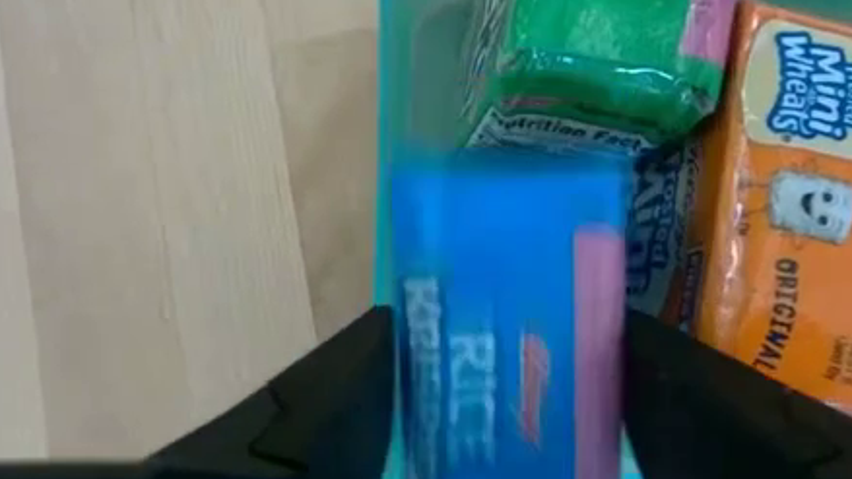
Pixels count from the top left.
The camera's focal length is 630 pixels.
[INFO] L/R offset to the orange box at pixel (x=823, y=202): 49 millimetres to the right.
